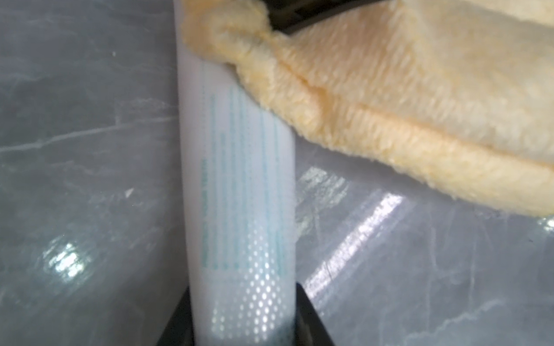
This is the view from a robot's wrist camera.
### What's the straight distance from the white toothpaste tube seen at (233, 170) over to the cloth seen at (425, 94), in inches? Answer in JSON.
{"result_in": 2.1}

### What's the straight distance from pixel (157, 36) over to pixel (171, 147), in inches? Answer in JSON.
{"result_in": 1.5}

### What's the straight distance from pixel (136, 100) over to pixel (108, 197), in inches? Answer in JSON.
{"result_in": 1.3}

### What's the straight distance from pixel (31, 238) over to pixel (297, 217), in inches? Answer in JSON.
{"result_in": 3.5}

